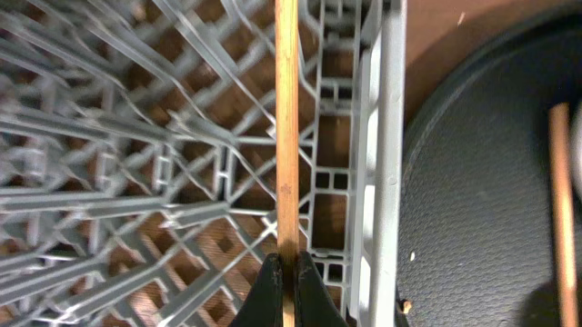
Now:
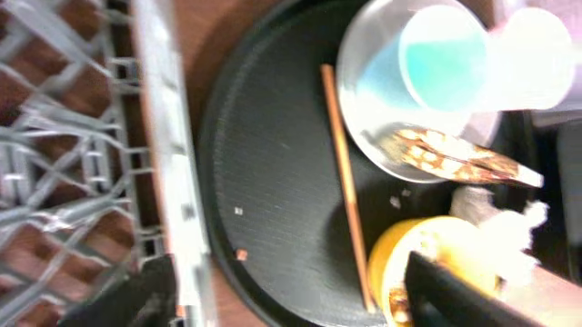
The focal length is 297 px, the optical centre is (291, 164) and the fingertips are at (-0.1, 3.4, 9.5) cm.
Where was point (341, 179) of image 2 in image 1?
[558, 254]
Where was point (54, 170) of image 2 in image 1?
[254, 175]
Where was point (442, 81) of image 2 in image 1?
out of view
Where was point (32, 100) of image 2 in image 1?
[251, 110]
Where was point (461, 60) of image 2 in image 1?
out of view
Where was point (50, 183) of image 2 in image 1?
[247, 186]
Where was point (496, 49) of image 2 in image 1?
out of view
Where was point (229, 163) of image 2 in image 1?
[413, 200]
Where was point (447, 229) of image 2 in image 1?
out of view
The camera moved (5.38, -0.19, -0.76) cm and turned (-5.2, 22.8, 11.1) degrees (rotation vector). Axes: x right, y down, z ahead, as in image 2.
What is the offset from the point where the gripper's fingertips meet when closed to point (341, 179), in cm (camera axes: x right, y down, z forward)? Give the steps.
Same point in image 1: (558, 254)
Lens distortion: small
Without the rotation = (558, 254) rotated by (5.2, -22.8, -11.1) degrees = (399, 178)
Parallax in x = 399 - 341 = 58 px
Pixels from centre = 399 - 291 = 108 px
Depth = (focal length × move right - pixels from centre × move ahead) / parallax = (297 × 5.38 - 108 × (-0.76)) / 58 = (1597.86 - (-82.08)) / 58 = 1679.94 / 58 = 29.0 cm
Right of the camera = (x - centre x) × depth / focal length = (341 - 291) × 29.0 / 297 = 4.9 cm
Down from the camera = (y - centre y) × depth / focal length = (179 - 164) × 29.0 / 297 = 1.5 cm
From the fingertips = (right, down, depth) - fingertips = (4.9, 1.5, 29.0) - (-0.1, 3.4, 9.5) = (5.0, -1.9, 19.5) cm
Is that point where the fingertips would close? no
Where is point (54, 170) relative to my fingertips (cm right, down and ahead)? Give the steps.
Same point in image 1: (254, 175)
Lens distortion: too large to triangulate
Estimated depth ≈ 20.6 cm
Right of the camera ≈ -16.8 cm
Down from the camera ≈ 0.4 cm
From the fingertips = (right, down, depth) - fingertips = (-16.8, 0.4, 20.6) - (-0.1, 3.4, 9.5) = (-16.7, -3.0, 11.1) cm
Is that point where the fingertips would close? no
